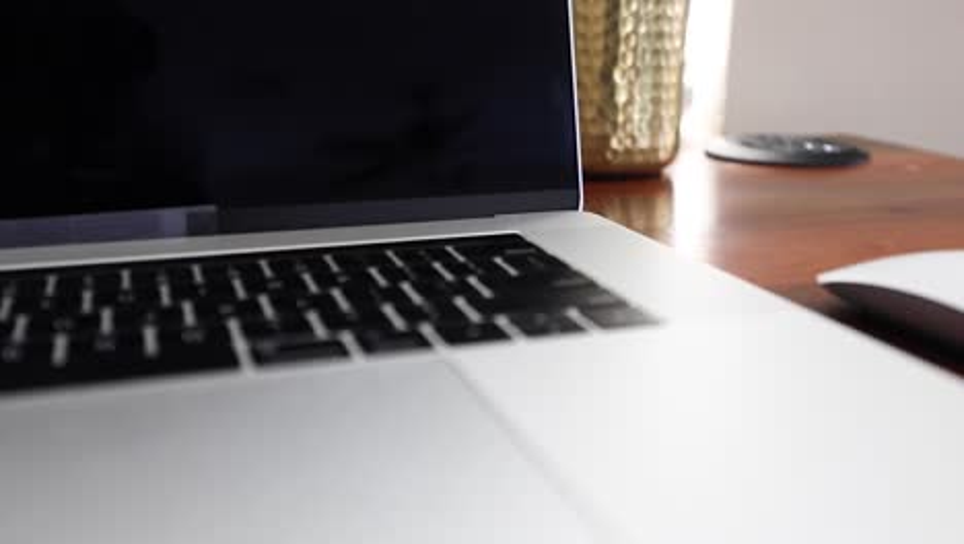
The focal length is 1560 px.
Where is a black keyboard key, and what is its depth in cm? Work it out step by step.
Location: (544, 299)
Edges: (472, 303), (618, 297)
Size in pixels = √((618 - 472)² + (303 - 297)²) = 146 px
Physical size ≈ 4.4 cm
Distance from the camera = focal length · physical size / size in pixels = 1560 · 4.4 / 146 = 47.0 cm
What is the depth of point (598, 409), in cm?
40.8
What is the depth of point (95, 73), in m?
0.532
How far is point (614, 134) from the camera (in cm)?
67.1
